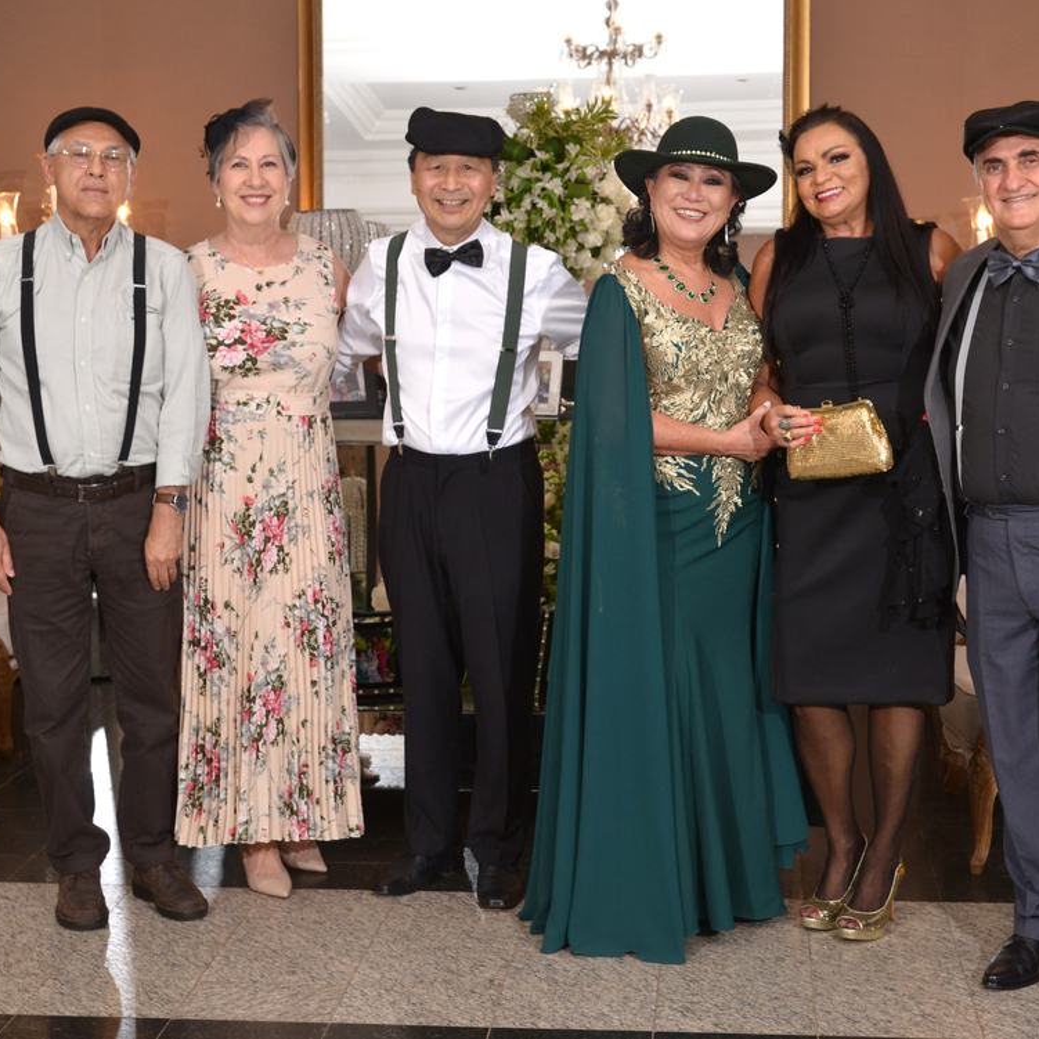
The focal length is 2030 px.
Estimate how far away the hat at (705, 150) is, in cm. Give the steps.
Edges: (615, 169), (777, 173)
True size: about 32.3 cm
Apparent size = sqrt((777 - 615)^2 + (173 - 169)^2) = 162 px
Depth = focal length * true size / apparent size = 2030 * 32.3 / 162 = 404.7 cm
